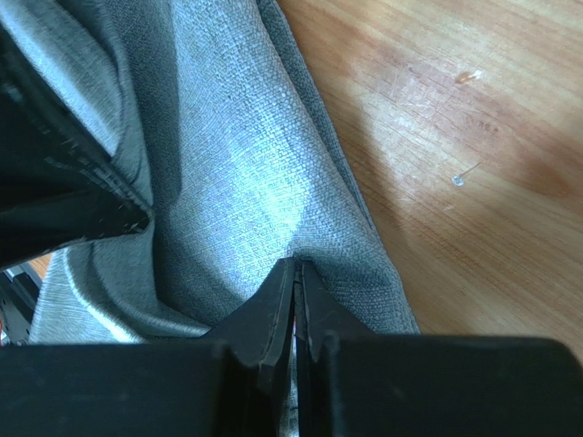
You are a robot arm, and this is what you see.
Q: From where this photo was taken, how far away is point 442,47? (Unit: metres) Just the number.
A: 0.103
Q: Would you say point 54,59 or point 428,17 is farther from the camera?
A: point 54,59
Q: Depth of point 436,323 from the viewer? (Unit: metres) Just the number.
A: 0.130
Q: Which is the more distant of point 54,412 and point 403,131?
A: point 403,131
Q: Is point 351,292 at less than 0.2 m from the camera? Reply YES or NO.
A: YES.
